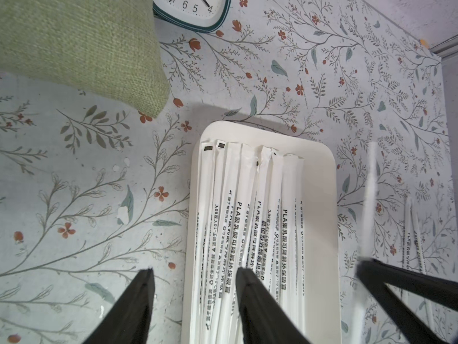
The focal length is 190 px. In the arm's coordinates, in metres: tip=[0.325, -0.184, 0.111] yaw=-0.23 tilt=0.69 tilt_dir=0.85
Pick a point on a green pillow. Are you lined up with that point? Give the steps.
Green pillow: pixel (86, 44)
Where the gripper would land if lowered vertically: (162, 237)
Offset right in the picture ≈ -0.061 m
Offset up in the picture ≈ 0.119 m
Picture right, in the arm's axes = (cos(yaw), sin(yaw)) = (cos(-0.23), sin(-0.23)) = (0.974, -0.228)
Picture up, in the arm's axes = (-sin(yaw), cos(yaw)) = (0.228, 0.974)
Move = offset right × picture right + offset up × picture up = -0.061 × (0.974, -0.228) + 0.119 × (0.228, 0.974) = (-0.032, 0.130) m
Goal = tip + move = (0.325, -0.184) + (-0.032, 0.130) = (0.293, -0.054) m
Distance to move = √((-0.032)² + 0.130²) = 0.134 m
Lined up (within 0.02 m)? 0.134 ≥ 0.02, so no
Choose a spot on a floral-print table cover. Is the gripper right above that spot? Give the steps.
Floral-print table cover: pixel (50, 155)
Where the gripper would land if lowered vertically: (162, 237)
Offset right in the picture ≈ -0.097 m
Offset up in the picture ≈ 0.071 m
Picture right, in the arm's axes = (cos(yaw), sin(yaw)) = (cos(-0.23), sin(-0.23)) = (0.974, -0.228)
Picture up, in the arm's axes = (-sin(yaw), cos(yaw)) = (0.228, 0.974)
Move = offset right × picture right + offset up × picture up = -0.097 × (0.974, -0.228) + 0.071 × (0.228, 0.974) = (-0.078, 0.091) m
Goal = tip + move = (0.325, -0.184) + (-0.078, 0.091) = (0.247, -0.093) m
Distance to move = √((-0.078)² + 0.091²) = 0.120 m
Lined up (within 0.02 m)? 0.120 ≥ 0.02, so no
